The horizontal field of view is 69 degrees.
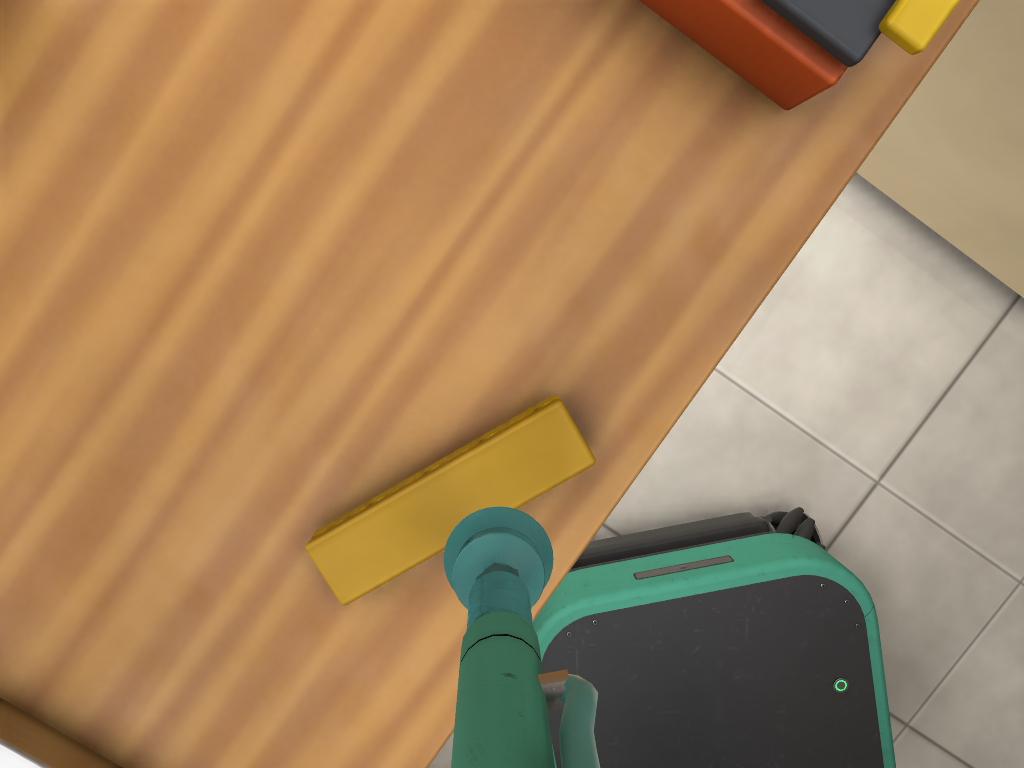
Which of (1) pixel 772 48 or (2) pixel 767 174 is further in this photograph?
(2) pixel 767 174

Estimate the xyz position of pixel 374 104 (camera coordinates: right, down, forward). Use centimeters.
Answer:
(-5.0, -10.2, 27.3)

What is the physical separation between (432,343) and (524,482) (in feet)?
0.207

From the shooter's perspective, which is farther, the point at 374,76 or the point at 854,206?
the point at 854,206

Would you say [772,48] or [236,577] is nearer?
[772,48]

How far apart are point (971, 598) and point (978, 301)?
51.4cm

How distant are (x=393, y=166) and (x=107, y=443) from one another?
152 millimetres

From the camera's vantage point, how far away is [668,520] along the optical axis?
126.9 centimetres

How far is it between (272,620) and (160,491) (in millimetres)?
67

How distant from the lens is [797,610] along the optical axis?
3.344 ft

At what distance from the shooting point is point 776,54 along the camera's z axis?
9.57 inches

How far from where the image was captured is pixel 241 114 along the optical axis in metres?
0.272

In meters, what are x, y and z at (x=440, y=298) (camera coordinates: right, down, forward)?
(-0.027, -0.032, 0.284)

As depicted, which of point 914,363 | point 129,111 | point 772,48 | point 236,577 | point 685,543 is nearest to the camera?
point 772,48

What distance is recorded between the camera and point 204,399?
0.286m

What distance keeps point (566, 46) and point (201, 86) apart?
5.22 inches

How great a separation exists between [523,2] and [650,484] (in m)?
1.060

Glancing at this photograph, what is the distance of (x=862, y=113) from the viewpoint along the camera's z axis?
0.914ft

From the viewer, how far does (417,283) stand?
0.283 metres

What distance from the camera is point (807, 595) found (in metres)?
1.017

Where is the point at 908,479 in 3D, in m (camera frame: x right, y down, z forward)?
(0.671, 0.162, 1.271)

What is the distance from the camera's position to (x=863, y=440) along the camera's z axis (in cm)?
125.9

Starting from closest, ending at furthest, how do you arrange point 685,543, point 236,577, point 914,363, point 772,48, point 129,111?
point 772,48, point 129,111, point 236,577, point 685,543, point 914,363
